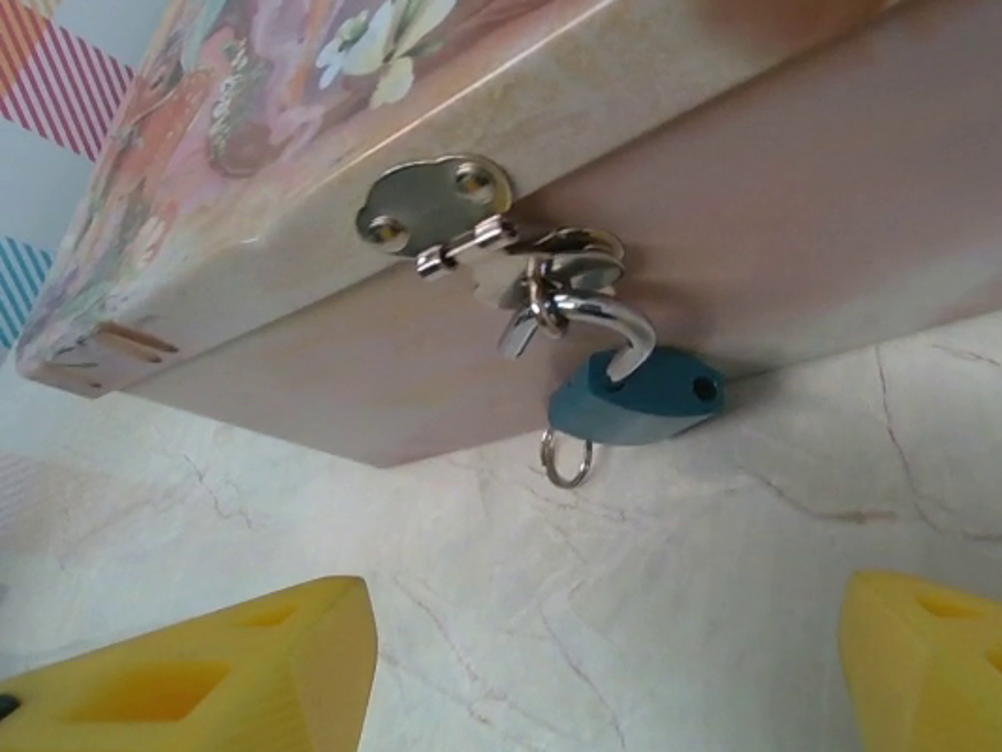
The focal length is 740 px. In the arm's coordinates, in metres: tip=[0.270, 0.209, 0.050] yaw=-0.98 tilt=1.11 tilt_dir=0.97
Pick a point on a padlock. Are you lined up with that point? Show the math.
Padlock: pixel (670, 395)
Where the gripper would land, going straight down: (754, 646)
Offset right in the image ≈ -0.002 m
Offset up in the image ≈ 0.039 m
Image right, in the arm's axes = (cos(yaw), sin(yaw)) = (cos(-0.98), sin(-0.98)) = (0.557, -0.830)
Image up, in the arm's axes = (-sin(yaw), cos(yaw)) = (0.830, 0.557)
Move = offset right × image right + offset up × image up = -0.002 × (0.557, -0.830) + 0.039 × (0.830, 0.557) = (0.031, 0.023) m
Target = tip + move = (0.270, 0.209) + (0.031, 0.023) = (0.301, 0.232) m
Distance to move = √(0.031² + 0.023²) = 0.039 m
Lined up (within 0.02 m)? 0.039 ≥ 0.02, so no
